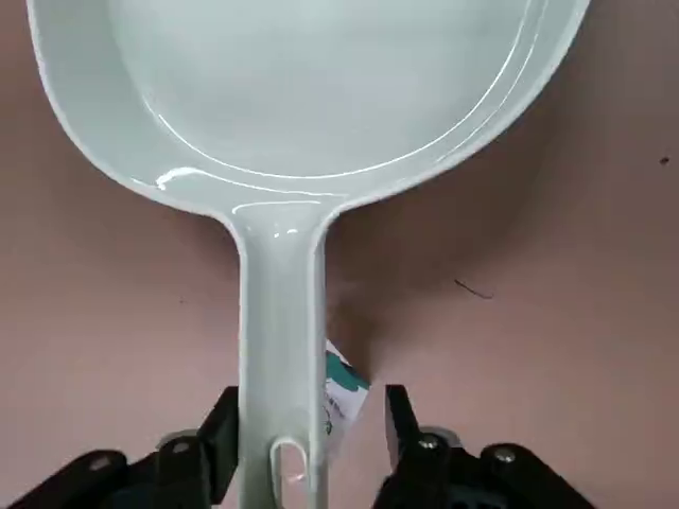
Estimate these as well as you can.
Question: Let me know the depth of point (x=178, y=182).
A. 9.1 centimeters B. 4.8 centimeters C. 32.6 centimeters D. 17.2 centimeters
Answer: D

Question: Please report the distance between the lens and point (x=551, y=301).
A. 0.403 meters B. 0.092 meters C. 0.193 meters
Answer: C

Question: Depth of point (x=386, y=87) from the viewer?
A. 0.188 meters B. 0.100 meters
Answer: A

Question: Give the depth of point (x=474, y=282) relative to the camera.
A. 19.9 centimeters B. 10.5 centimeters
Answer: A

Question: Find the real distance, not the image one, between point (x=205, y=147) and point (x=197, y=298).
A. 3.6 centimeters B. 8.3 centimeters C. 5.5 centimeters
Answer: B

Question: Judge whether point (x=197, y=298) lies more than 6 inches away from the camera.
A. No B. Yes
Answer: B

